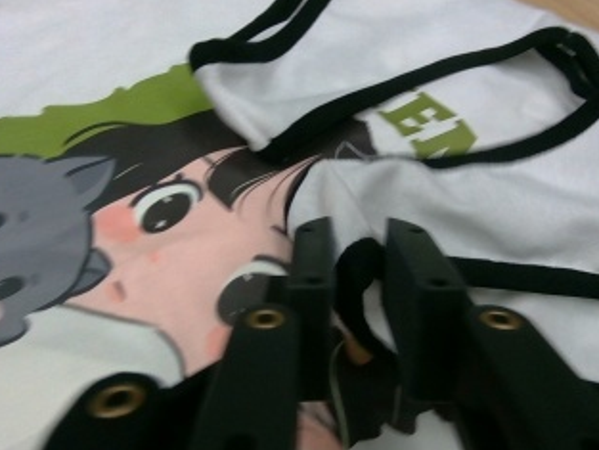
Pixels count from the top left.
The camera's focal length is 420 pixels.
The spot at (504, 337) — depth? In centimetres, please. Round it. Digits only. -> 6
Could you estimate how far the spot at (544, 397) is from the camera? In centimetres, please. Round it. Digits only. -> 5
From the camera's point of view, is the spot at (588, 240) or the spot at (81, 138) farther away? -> spot at (81, 138)
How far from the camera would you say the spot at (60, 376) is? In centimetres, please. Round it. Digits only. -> 11
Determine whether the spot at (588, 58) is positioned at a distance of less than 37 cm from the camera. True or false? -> True.
